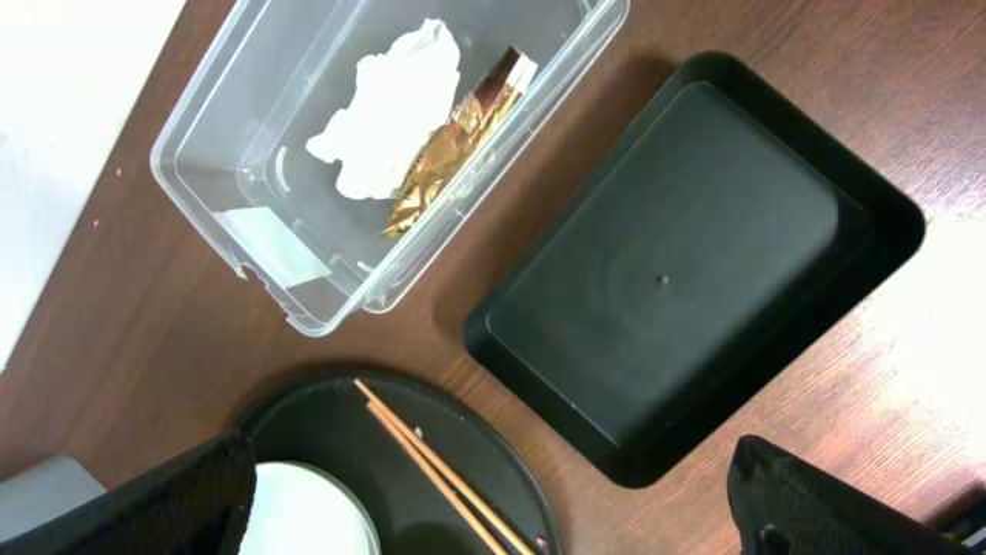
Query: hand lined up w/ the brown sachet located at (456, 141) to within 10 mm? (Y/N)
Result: N
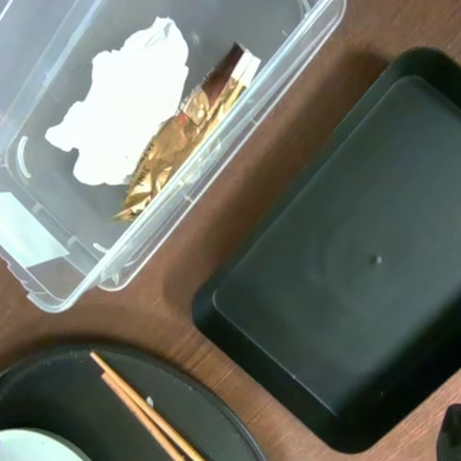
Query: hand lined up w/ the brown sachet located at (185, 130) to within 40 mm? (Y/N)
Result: Y
